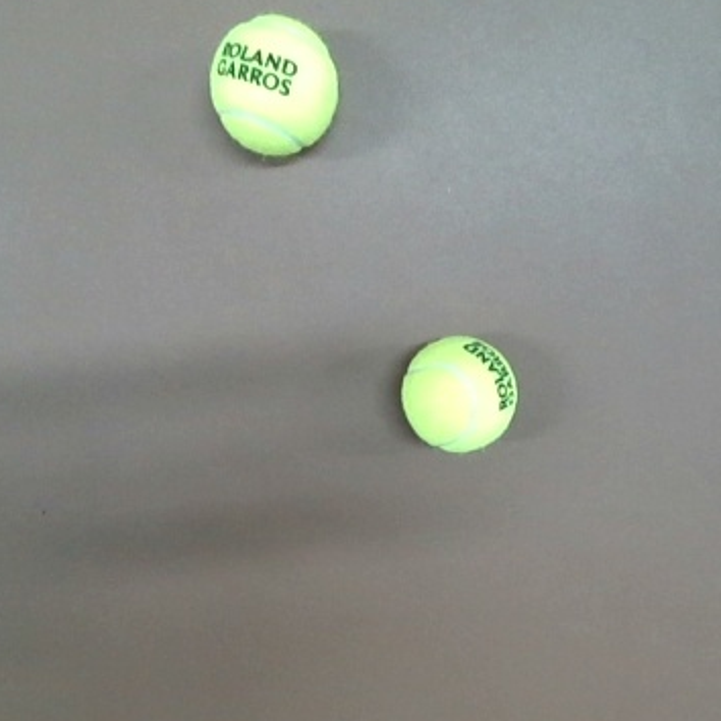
The ball at (271, 66) has a width of 6.4 cm.
The camera depth at the ball at (271, 66) is 39.1 cm.
